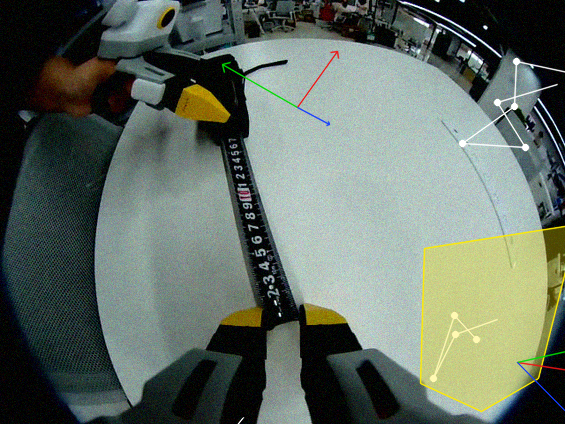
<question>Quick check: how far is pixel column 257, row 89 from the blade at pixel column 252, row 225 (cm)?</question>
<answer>~21.7 cm</answer>
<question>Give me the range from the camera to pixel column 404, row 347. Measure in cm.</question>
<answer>~10.7 cm</answer>
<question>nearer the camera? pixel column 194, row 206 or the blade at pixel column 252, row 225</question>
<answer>the blade at pixel column 252, row 225</answer>
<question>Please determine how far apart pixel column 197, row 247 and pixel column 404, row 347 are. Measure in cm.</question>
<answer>~19.9 cm</answer>
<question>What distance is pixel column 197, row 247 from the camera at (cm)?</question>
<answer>~14.1 cm</answer>
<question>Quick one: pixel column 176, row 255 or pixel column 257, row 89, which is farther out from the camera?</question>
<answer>pixel column 257, row 89</answer>
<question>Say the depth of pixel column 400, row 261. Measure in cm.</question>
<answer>~13.6 cm</answer>
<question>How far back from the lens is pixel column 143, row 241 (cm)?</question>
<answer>~14.2 cm</answer>
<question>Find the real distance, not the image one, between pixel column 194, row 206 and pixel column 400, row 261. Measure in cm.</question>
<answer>~18.8 cm</answer>
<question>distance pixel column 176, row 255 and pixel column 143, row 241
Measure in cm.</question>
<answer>~4.5 cm</answer>
